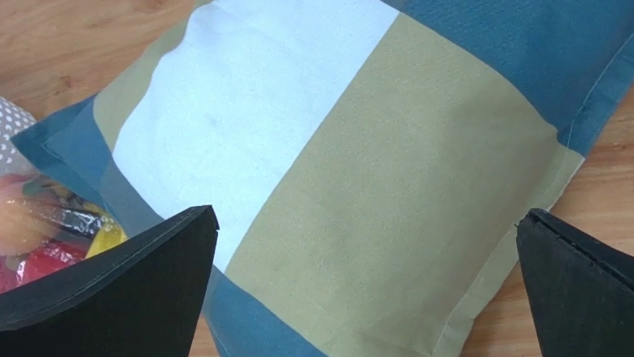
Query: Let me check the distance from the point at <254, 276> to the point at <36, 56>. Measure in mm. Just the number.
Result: 574
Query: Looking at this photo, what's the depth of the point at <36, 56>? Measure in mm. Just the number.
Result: 730
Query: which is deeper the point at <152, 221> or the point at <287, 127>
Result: point at <152, 221>
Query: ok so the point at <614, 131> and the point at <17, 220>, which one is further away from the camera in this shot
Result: point at <17, 220>
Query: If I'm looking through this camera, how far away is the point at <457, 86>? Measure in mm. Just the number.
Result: 285
